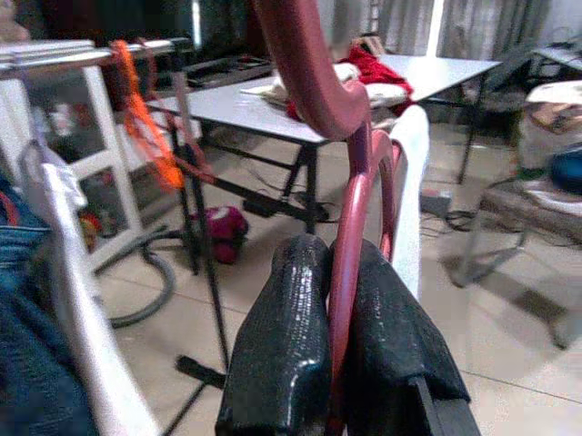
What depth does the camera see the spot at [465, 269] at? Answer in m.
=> Approximately 1.222 m
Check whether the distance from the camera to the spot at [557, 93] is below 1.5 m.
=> Yes
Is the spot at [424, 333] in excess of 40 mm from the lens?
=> Yes
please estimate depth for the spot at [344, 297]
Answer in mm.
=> Approximately 67 mm
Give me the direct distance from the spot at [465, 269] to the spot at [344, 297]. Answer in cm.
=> Approximately 129.4 cm
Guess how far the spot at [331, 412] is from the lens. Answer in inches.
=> Approximately 2.5 in
